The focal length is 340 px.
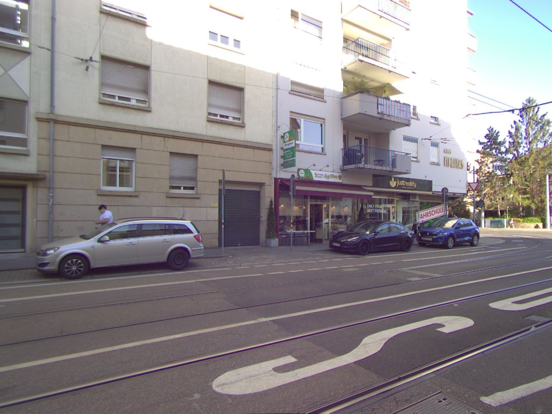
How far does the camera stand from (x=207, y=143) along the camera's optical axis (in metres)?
14.9

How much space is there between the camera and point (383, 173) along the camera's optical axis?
21062 millimetres

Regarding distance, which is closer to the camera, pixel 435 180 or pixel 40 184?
pixel 40 184

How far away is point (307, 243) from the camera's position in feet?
54.6

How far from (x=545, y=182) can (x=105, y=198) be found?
70088 mm

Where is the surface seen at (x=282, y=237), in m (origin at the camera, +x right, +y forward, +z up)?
(0.35, 17.55, -1.53)

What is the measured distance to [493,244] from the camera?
56.3ft

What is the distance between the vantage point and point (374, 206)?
86.1ft

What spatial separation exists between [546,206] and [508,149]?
34.5 ft

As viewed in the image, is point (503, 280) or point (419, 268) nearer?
point (503, 280)

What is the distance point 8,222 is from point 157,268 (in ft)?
19.4

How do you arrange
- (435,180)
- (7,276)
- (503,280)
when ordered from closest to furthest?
(503,280) < (7,276) < (435,180)

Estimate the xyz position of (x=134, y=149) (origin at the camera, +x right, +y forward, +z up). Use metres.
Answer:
(-5.50, 13.42, 2.14)

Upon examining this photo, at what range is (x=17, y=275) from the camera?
8916 millimetres

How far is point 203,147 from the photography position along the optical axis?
585 inches

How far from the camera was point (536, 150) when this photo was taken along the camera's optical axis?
2094 inches

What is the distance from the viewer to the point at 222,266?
426 inches

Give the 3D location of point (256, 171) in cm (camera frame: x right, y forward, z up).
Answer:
(-94, 1623, 161)

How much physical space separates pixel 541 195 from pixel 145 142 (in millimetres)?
59272

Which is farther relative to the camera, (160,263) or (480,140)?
(480,140)

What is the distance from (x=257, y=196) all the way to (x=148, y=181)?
5119 mm

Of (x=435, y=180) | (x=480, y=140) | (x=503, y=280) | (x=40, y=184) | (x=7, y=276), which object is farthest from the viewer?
(x=480, y=140)

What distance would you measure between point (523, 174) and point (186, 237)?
234ft
